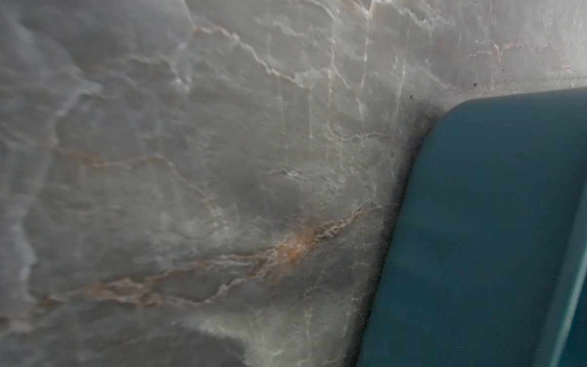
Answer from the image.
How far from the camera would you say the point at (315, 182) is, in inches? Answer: 4.1 inches
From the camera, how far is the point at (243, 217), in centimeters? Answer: 9.1 centimeters
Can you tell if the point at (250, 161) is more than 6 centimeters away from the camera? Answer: yes
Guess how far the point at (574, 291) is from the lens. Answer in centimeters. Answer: 6.6 centimeters
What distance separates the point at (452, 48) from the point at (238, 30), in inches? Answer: 4.0 inches
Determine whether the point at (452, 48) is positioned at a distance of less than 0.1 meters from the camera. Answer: no
